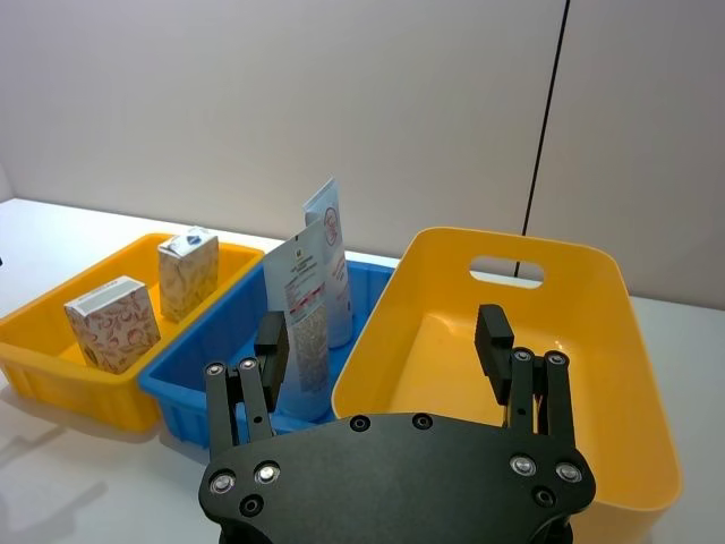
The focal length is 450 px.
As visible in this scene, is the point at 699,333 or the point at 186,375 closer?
the point at 186,375

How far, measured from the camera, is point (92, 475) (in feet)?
1.203

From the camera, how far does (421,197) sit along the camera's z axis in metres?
0.629

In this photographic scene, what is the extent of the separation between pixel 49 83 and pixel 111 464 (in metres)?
0.648

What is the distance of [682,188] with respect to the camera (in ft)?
1.712

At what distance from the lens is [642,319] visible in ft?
1.829

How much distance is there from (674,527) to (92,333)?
19.61 inches

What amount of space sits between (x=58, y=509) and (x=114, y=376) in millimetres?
107

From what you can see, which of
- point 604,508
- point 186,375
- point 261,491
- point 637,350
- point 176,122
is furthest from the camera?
point 176,122

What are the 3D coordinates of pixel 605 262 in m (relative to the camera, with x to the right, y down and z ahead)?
(0.239, -0.007, 0.439)

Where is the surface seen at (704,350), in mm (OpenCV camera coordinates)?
(388, 93, 503)

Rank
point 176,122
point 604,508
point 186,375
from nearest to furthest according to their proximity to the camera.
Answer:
point 604,508 → point 186,375 → point 176,122

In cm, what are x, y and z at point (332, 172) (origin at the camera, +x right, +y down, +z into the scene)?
(-4.7, -14.1, 65.1)

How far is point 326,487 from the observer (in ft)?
0.342

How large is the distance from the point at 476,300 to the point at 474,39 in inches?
11.86

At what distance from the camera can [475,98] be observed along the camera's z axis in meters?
0.541

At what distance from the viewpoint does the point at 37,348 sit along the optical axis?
17.90 inches

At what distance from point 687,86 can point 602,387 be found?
0.337 metres

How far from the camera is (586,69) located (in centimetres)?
49.0

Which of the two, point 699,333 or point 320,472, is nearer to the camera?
point 320,472

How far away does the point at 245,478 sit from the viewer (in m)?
0.107

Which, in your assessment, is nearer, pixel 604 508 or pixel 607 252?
pixel 604 508

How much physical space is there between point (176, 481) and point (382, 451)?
327 millimetres
